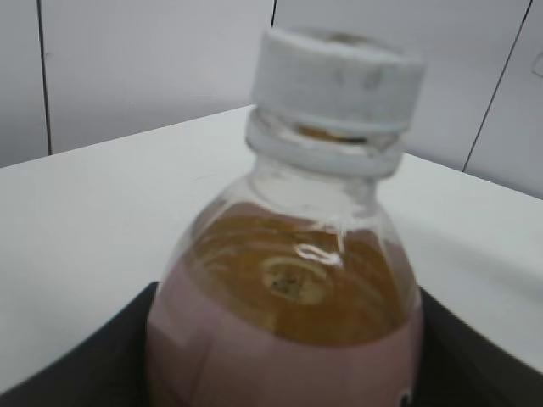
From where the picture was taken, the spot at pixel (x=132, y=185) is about 456 mm away.
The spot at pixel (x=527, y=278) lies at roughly 422 mm from the camera.
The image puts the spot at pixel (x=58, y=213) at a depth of 387 mm.
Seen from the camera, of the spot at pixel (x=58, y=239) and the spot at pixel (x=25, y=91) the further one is the spot at pixel (x=25, y=91).
